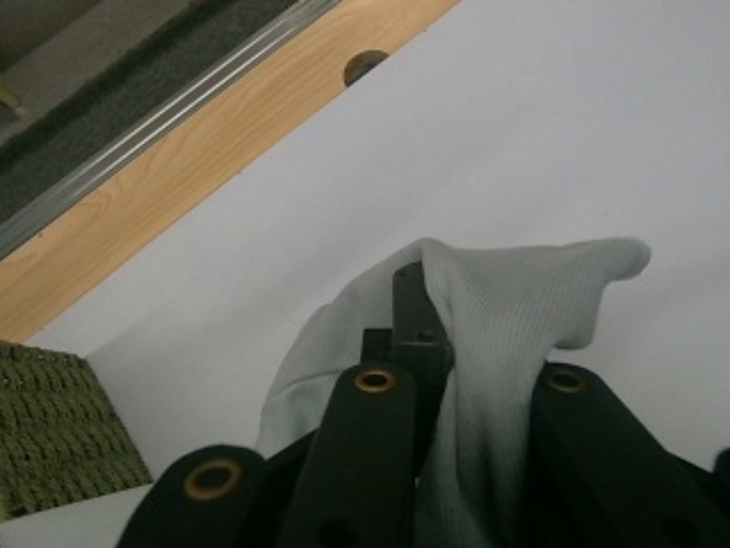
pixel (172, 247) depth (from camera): 40 cm
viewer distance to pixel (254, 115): 45 cm
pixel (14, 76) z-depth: 137 cm
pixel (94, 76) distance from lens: 132 cm
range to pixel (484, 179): 37 cm
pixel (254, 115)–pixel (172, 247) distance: 14 cm
